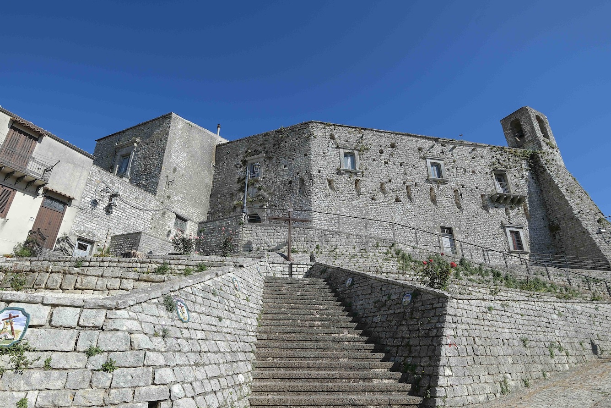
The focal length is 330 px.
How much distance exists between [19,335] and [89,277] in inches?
163

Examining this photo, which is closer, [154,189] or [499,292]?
[499,292]

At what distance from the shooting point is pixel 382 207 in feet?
71.4

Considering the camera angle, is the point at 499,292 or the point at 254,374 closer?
the point at 254,374

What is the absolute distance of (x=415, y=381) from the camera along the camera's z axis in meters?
6.66

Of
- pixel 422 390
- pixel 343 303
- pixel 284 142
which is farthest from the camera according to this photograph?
pixel 284 142

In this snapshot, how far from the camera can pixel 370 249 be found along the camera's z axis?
15544mm

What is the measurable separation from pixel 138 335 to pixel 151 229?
52.5 ft

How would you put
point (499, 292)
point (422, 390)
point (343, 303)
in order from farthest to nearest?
point (499, 292) > point (343, 303) > point (422, 390)

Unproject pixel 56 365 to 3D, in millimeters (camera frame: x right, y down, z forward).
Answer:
(-2658, 1724, 3488)

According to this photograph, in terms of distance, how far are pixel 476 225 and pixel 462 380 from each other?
17704 millimetres

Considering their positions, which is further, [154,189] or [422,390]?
[154,189]

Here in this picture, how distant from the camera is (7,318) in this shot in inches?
132

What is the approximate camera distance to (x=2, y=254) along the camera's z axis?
12625mm

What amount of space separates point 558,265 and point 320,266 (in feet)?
58.4

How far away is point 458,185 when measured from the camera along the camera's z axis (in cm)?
2342

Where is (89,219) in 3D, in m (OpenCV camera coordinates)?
(-10.34, 0.74, 15.79)

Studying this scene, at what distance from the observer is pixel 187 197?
871 inches

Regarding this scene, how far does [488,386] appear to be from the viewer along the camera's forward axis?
7077 mm

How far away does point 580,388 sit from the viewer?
735 centimetres

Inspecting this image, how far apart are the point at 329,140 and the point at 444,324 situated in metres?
17.7

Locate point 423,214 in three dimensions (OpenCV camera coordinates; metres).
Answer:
(7.81, 0.70, 21.96)

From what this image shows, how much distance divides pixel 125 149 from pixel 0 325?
23.1 m
